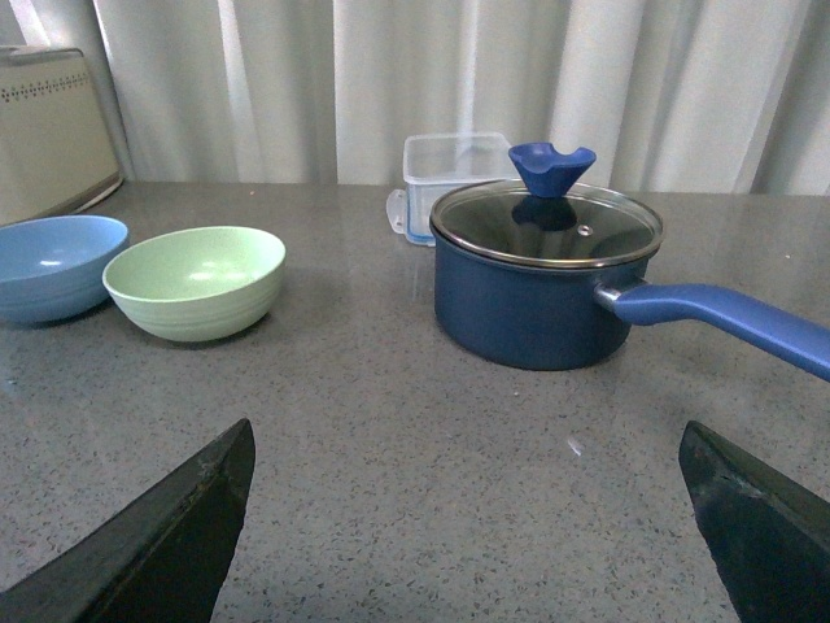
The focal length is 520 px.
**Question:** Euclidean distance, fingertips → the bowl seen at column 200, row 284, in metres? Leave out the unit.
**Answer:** 0.421

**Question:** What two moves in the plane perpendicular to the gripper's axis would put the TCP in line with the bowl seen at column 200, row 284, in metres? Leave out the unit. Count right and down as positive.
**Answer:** (-0.204, 0.138)

